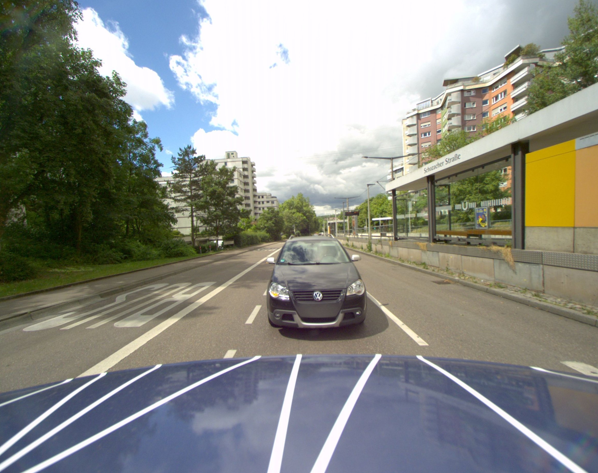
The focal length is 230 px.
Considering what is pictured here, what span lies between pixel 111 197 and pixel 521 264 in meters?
19.0

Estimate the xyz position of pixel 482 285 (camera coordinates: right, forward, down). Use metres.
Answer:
(4.95, 6.28, 1.30)

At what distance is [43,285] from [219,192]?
53.3 feet

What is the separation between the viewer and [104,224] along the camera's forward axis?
1587cm

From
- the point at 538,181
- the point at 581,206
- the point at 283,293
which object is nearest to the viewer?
the point at 283,293

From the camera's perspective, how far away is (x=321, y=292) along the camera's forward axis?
3498 mm

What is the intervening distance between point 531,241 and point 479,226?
775 inches

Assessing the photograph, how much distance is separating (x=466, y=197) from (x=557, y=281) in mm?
34025

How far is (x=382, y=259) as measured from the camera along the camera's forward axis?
13.0 m

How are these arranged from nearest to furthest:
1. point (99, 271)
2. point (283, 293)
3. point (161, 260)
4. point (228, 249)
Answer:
point (283, 293)
point (99, 271)
point (161, 260)
point (228, 249)

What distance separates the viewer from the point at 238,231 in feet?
90.8

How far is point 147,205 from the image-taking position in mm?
21534

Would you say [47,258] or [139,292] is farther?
[47,258]

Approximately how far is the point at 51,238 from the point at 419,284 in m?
21.8

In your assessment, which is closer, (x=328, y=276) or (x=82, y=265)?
(x=328, y=276)

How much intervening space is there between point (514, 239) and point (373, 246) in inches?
425

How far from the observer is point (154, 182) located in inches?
823

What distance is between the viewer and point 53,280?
8888 mm

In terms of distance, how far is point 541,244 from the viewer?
474 centimetres

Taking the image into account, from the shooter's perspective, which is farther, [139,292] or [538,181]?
[139,292]

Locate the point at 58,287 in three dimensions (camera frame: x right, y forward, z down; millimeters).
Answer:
(-7634, 7441, 1622)

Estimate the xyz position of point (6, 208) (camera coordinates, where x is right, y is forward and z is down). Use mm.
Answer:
(-10236, 8219, -971)

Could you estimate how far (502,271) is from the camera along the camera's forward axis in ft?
18.5
